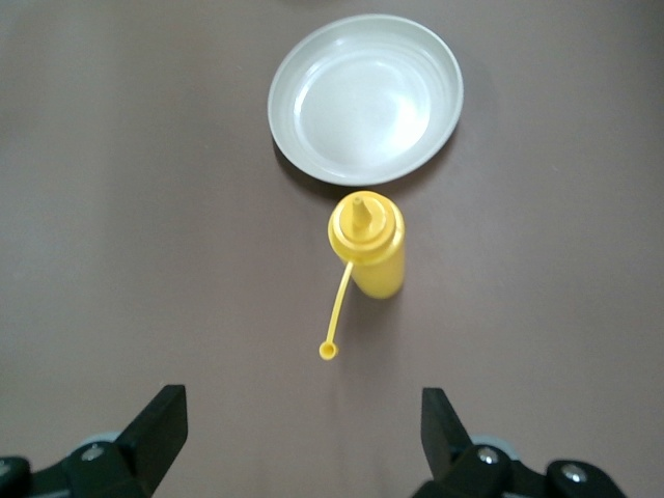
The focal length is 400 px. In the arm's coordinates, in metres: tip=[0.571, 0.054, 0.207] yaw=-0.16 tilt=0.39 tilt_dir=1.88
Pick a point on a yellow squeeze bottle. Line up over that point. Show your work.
Yellow squeeze bottle: at (365, 227)
Spot straight below the gripper: (363, 368)
Error right in the picture ≈ 0.019 m
Error up in the picture ≈ 0.088 m
Picture right, in the arm's axes = (cos(yaw), sin(yaw)) = (cos(-0.16), sin(-0.16)) = (0.987, -0.159)
Picture up, in the arm's axes = (-sin(yaw), cos(yaw)) = (0.159, 0.987)
Move = error right · picture right + error up · picture up = 0.019 · (0.987, -0.159) + 0.088 · (0.159, 0.987) = (0.033, 0.084) m
Target = tip + move = (0.571, 0.054) + (0.033, 0.084) = (0.604, 0.138) m
Distance to move = √(0.033² + 0.084²) = 0.090 m
Lined up before moving (within 0.02 m)? 0.090 ≥ 0.02, so no
